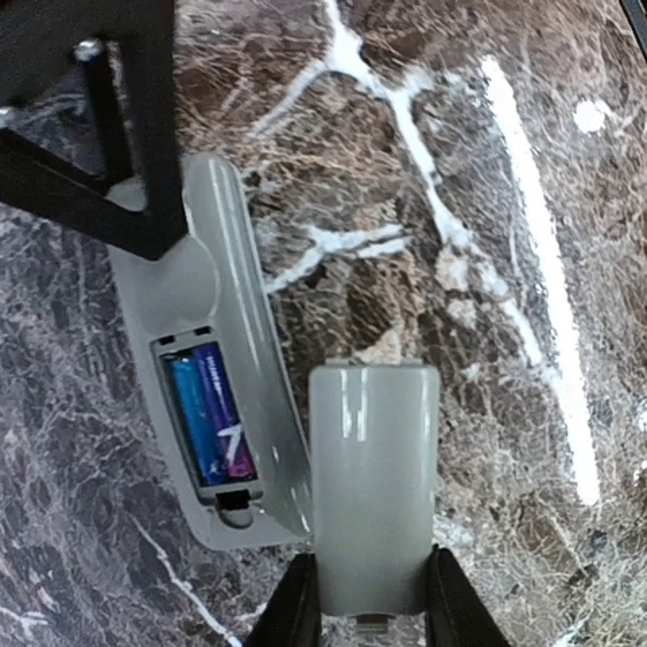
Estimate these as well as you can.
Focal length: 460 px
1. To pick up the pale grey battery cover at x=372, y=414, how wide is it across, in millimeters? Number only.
23
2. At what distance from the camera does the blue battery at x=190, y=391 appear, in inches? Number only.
5.3
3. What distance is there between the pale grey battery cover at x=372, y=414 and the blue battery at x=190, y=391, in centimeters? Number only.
7.6
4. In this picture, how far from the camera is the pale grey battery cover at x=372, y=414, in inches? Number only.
3.3
